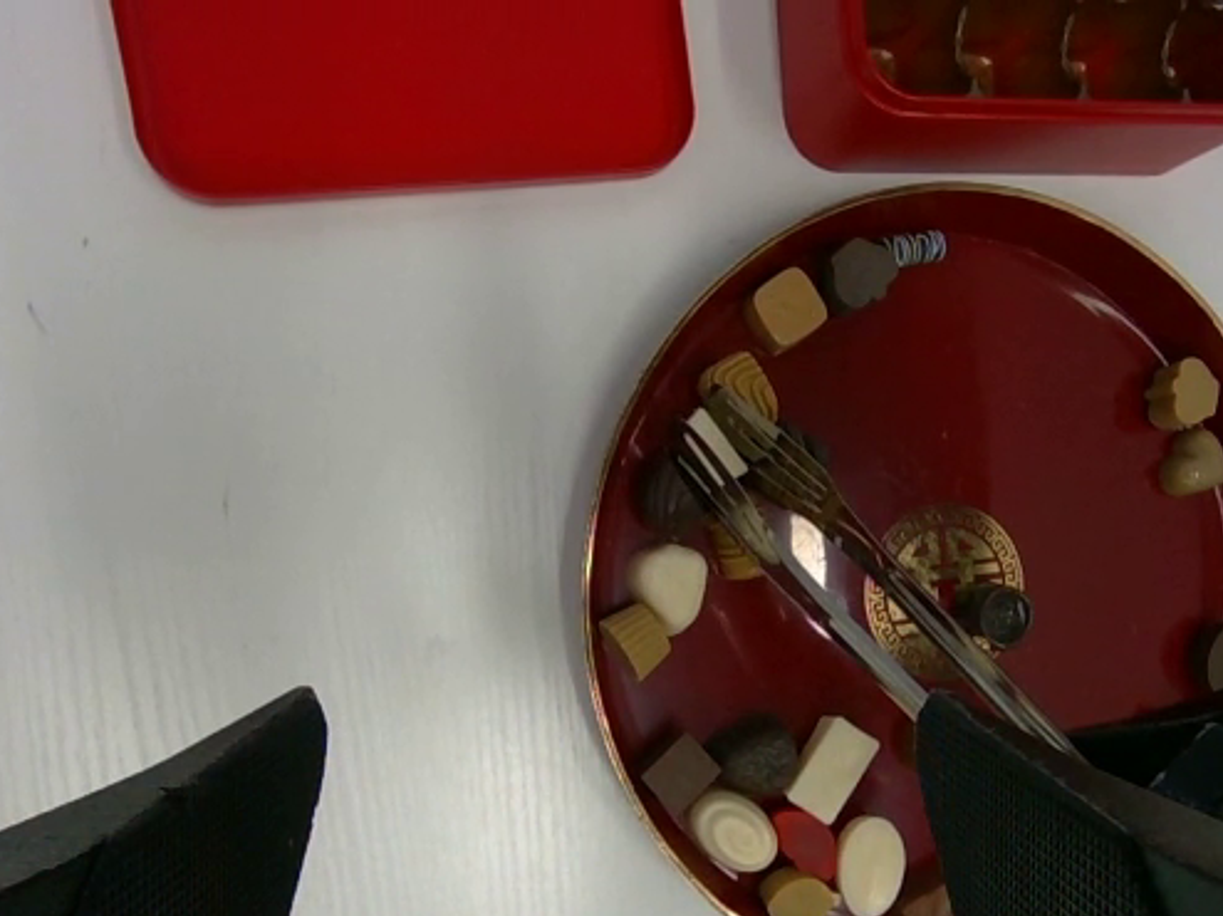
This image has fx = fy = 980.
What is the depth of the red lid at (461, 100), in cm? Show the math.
Actual size ≈ 18.7 cm
Edges: (132, 100), (691, 100)
Apparent size = 691 − 132 = 559 px
Distance = focal length × actual size / apparent size = 980 × 18.7 / 559 = 32.8 cm
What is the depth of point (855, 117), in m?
0.33
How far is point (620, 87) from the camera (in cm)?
34.3
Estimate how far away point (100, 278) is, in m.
0.31
